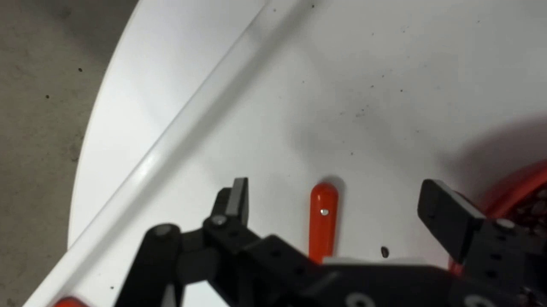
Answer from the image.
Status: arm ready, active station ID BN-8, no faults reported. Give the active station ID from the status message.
BN-8
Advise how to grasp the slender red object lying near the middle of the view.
Grip it across its narrow width.
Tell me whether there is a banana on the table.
No, there is no banana.
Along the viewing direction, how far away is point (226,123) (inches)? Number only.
8
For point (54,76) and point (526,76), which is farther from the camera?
point (54,76)
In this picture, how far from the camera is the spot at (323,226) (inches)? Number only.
8
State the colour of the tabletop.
The tabletop is white.
